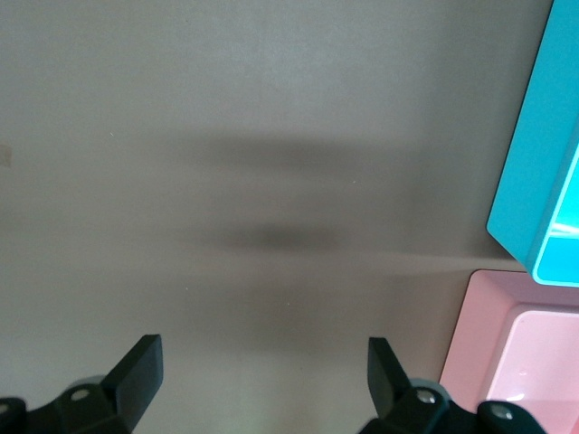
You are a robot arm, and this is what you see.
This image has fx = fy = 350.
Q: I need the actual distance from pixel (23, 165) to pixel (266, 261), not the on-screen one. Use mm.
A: 286
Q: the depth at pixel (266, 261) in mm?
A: 420
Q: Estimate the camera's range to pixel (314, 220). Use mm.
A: 403
